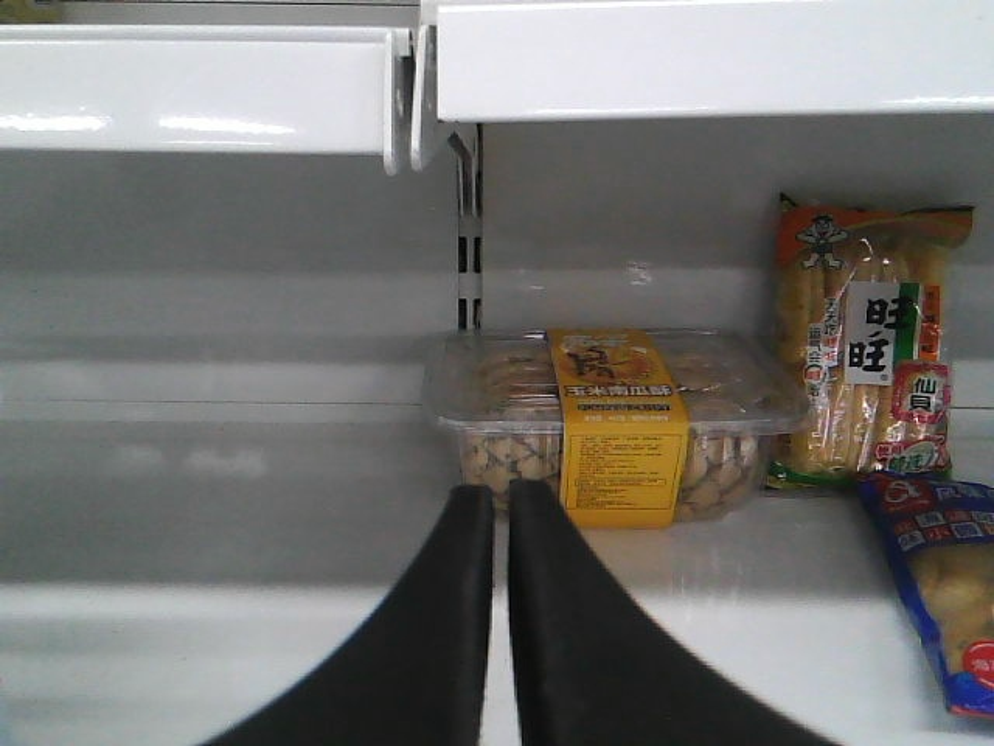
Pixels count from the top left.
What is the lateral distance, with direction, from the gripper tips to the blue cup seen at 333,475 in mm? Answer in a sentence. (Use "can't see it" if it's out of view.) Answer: can't see it
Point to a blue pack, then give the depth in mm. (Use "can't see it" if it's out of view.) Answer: 938,606, 399 mm
